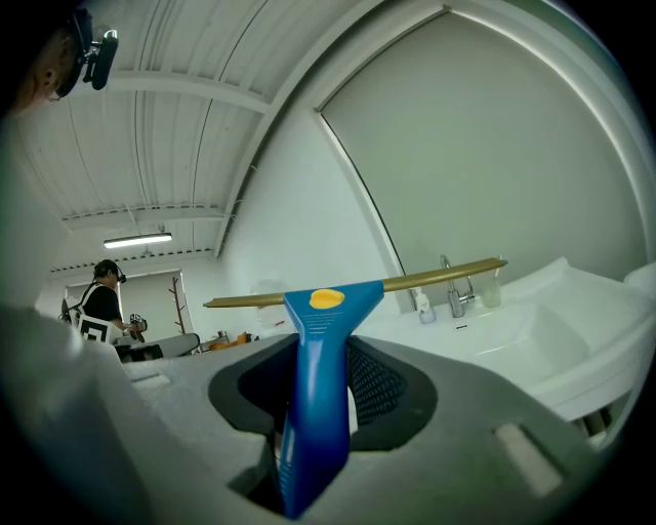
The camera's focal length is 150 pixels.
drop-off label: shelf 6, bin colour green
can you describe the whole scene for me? a gripper is holding a tool with a blue handle and a long gold-coloured bar across the top. to the right there's a white sink with a metal faucet and bottles beside it, below a big flat grey panel. on the left, a person in a dark cap and dark top stands farther back, under a lit ceiling light.
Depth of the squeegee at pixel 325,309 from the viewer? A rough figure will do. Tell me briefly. 0.11 meters or so.
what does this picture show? a blue-handled squeegee held in front of the camera in a white room, with a sink on the right and a person in the background.
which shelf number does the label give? the label says shelf 6.
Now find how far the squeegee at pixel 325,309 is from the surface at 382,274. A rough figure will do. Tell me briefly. approx 0.72 meters
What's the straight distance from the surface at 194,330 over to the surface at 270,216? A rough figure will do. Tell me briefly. approx 3.66 meters
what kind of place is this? it's an indoor room with white walls, a ribbed white ceiling and a sink.
